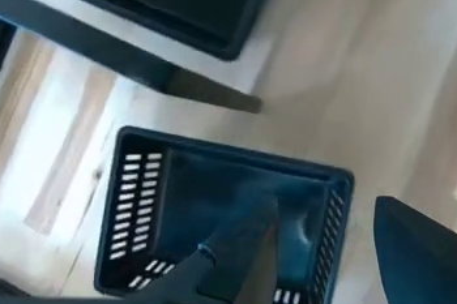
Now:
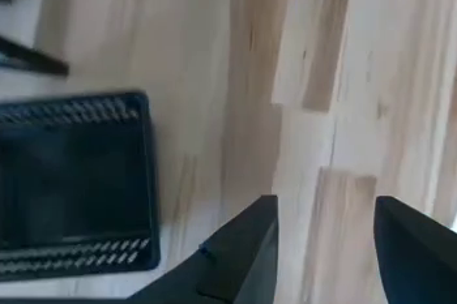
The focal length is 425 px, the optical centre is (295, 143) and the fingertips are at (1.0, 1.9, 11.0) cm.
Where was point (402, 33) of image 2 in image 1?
out of view
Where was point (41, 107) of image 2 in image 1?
[240, 153]
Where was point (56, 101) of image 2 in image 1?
[257, 152]
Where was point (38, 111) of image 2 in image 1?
[236, 156]
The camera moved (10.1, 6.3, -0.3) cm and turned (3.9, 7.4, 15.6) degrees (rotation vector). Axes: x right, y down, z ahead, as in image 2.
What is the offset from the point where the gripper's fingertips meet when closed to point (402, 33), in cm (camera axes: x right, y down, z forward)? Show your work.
In image 1: out of view, so can't triangulate
Depth by eye ~ 31.7 cm
Right of the camera = (x - centre x) * depth / focal length = (402 - 295) * 31.7 / 425 = 8.0 cm
Down from the camera = (y - centre y) * depth / focal length = (33 - 143) * 31.7 / 425 = -8.2 cm
Offset = (right, down, depth) - fingertips = (8.0, -8.2, 31.7) - (1.0, 1.9, 11.0) = (7.0, -10.1, 20.7) cm
Would the fingertips close on that exact spot? no
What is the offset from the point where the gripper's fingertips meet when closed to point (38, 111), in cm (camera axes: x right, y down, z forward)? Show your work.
In image 1: (236, 156)
Lens distortion: small
Without the rotation = (236, 156) rotated by (-3.9, -7.4, -15.6) degrees = (189, 209)
Disparity in x = 189 - 38 = 151 px
Pixels from centre = 189 - 295 = -106 px
Depth = (focal length * move right - pixels from centre * move ahead) / disparity = (425 * 10.1 - (-106) * (-0.3)) / 151 = (4292.5 - 31.8) / 151 = 4260.7 / 151 = 28.2 cm
Right of the camera ~ -17.3 cm
Down from the camera ~ -2.2 cm
Offset = (right, down, depth) - fingertips = (-17.3, -2.2, 28.2) - (1.0, 1.9, 11.0) = (-18.3, -4.1, 17.2) cm
Would the fingertips close on that exact spot? no
